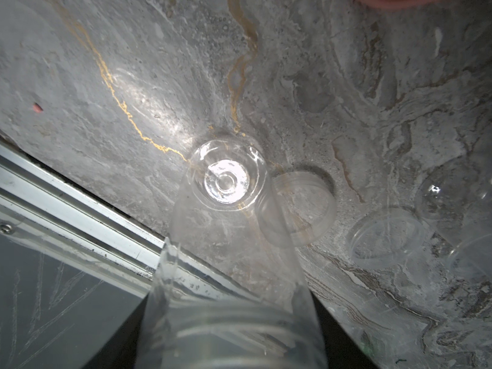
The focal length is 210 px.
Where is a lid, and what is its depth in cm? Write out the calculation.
Position in the image: (299, 211)
Endpoints: (284, 213), (332, 194)
Span in the image = sqrt((332 - 284)^2 + (213 - 194)^2) = 52 px
Actual span: about 4.4 cm
Distance = focal length * actual span / span in the image = 210 * 4.4 / 52 = 17.8 cm
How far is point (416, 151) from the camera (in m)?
0.16
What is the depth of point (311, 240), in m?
0.21
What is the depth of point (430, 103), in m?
0.14
